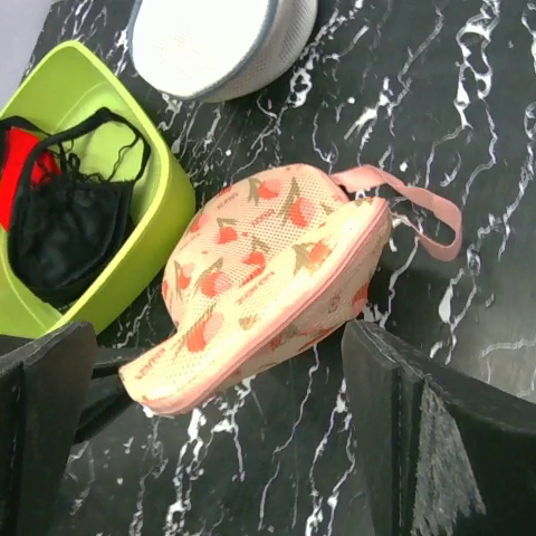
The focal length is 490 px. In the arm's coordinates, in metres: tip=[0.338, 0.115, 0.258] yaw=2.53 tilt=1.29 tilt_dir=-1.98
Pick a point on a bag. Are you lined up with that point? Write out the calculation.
Bag: at (231, 304)
Going straight down, the gripper lands at: (426, 394)
Error right in the picture: about -0.040 m
Error up in the picture: about 0.031 m
Picture right, in the arm's axes = (cos(yaw), sin(yaw)) = (cos(2.53), sin(2.53)) = (-0.819, 0.574)
Picture up, in the arm's axes = (-sin(yaw), cos(yaw)) = (-0.574, -0.819)
Move = error right * picture right + error up * picture up = -0.040 * (-0.819, 0.574) + 0.031 * (-0.574, -0.819) = (0.015, -0.048) m
New position = tip + move = (0.338, 0.115) + (0.015, -0.048) = (0.353, 0.067) m
Length of the move = sqrt(0.015^2 + (-0.048)^2) = 0.050 m
Lined up (within 0.02 m)? 0.050 >= 0.02, so no
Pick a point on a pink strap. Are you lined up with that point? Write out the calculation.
Pink strap: at (363, 178)
Going straight down, the gripper lands at: (426, 394)
Error right in the picture: about -0.023 m
Error up in the picture: about 0.177 m
Picture right, in the arm's axes = (cos(yaw), sin(yaw)) = (cos(2.53), sin(2.53)) = (-0.819, 0.574)
Picture up, in the arm's axes = (-sin(yaw), cos(yaw)) = (-0.574, -0.819)
Move = error right * picture right + error up * picture up = -0.023 * (-0.819, 0.574) + 0.177 * (-0.574, -0.819) = (-0.083, -0.158) m
New position = tip + move = (0.338, 0.115) + (-0.083, -0.158) = (0.255, -0.043) m
Length of the move = sqrt((-0.083)^2 + (-0.158)^2) = 0.178 m
Lined up (within 0.02 m)? 0.178 >= 0.02, so no
